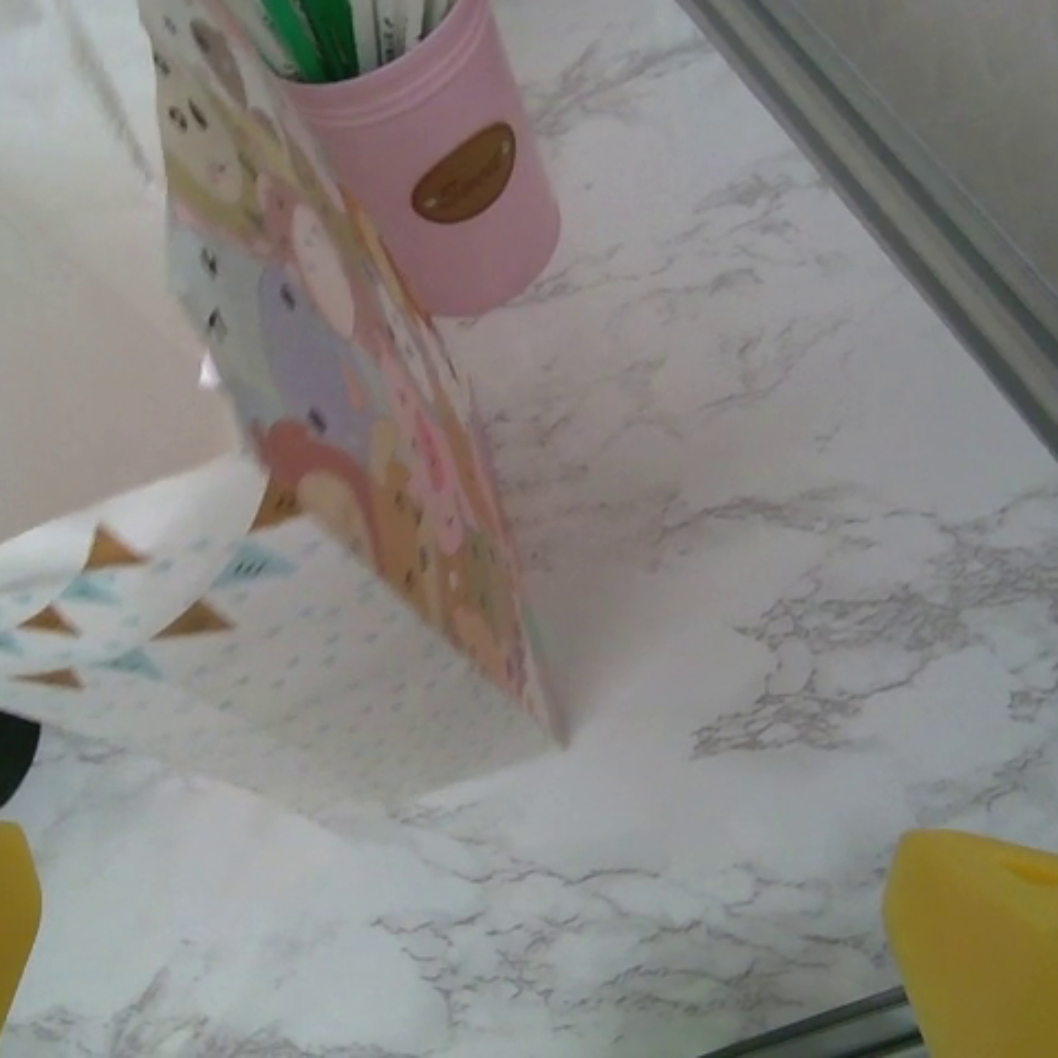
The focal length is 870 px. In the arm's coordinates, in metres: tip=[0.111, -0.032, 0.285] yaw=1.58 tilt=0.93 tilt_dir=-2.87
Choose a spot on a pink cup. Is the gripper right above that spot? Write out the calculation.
Pink cup: pixel (424, 137)
Going straight down, the gripper lands at: (704, 937)
Gap right in the picture ≈ -0.070 m
Gap up in the picture ≈ 0.316 m
Picture right, in the arm's axes = (cos(yaw), sin(yaw)) = (cos(1.58), sin(1.58)) = (-0.009, 1.000)
Picture up, in the arm's axes = (-sin(yaw), cos(yaw)) = (-1.000, -0.009)
Move = gap right × picture right + gap up × picture up = -0.070 × (-0.009, 1.000) + 0.316 × (-1.000, -0.009) = (-0.315, -0.073) m
New position = tip + move = (0.111, -0.032) + (-0.315, -0.073) = (-0.204, -0.105) m
Length of the move = √((-0.315)² + (-0.073)²) = 0.323 m
Lined up (within 0.02 m)? 0.323 ≥ 0.02, so no
